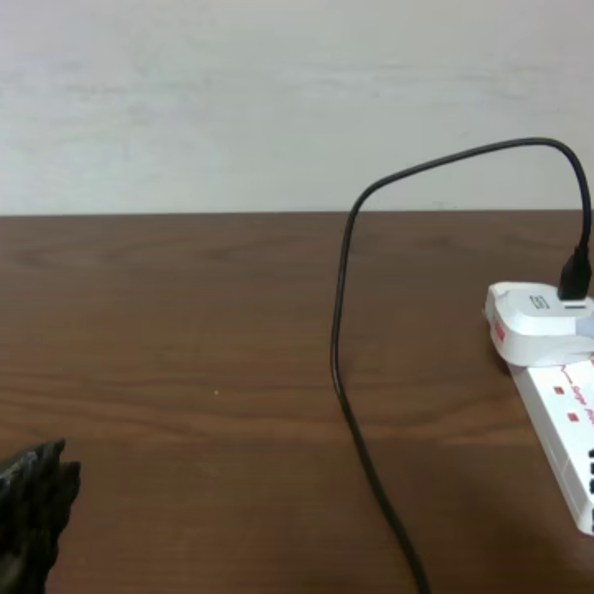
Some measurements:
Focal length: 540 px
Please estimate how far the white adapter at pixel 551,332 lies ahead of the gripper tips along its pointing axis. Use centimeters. 21.2 centimeters.
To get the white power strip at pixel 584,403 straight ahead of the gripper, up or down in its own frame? Down.
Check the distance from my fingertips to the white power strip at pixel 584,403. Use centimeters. 26.0 centimeters.
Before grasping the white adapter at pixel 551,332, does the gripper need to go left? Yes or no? No.
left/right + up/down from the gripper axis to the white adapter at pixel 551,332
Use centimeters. 13.7 centimeters right, 8.3 centimeters down.
